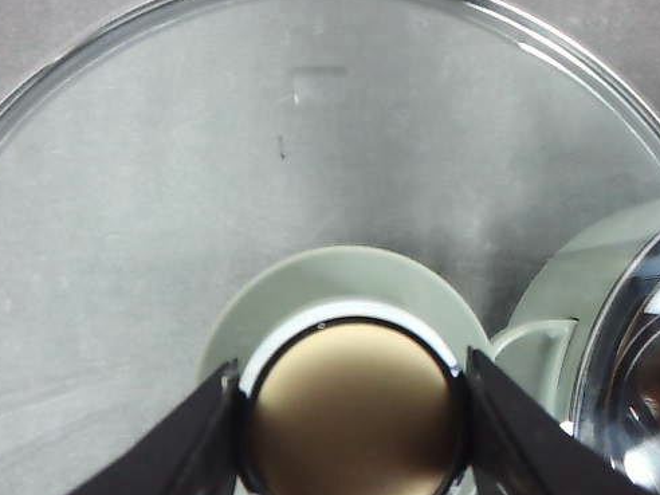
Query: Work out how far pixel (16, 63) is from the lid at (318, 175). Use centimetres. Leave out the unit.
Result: 21.1
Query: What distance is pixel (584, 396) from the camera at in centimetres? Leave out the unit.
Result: 23.1
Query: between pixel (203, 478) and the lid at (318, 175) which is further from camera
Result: lid at (318, 175)
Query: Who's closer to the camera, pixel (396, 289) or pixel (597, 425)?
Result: pixel (396, 289)
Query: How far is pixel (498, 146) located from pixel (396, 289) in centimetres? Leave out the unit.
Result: 28.9
